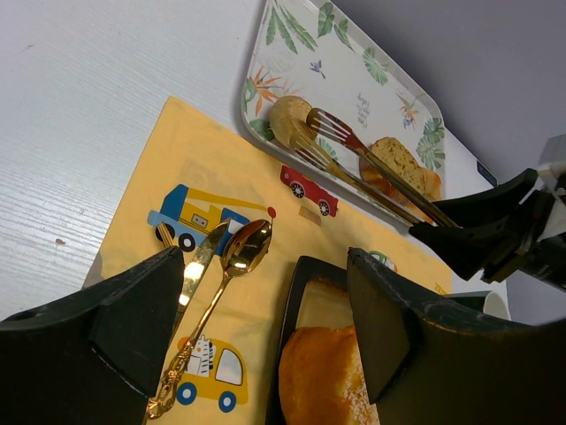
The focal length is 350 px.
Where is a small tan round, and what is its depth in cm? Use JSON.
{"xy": [289, 111], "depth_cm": 40.5}
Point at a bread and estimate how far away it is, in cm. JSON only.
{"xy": [323, 390], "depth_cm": 29.9}
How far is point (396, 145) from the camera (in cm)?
52.0
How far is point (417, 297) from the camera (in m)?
0.089
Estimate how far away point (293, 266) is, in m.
0.411
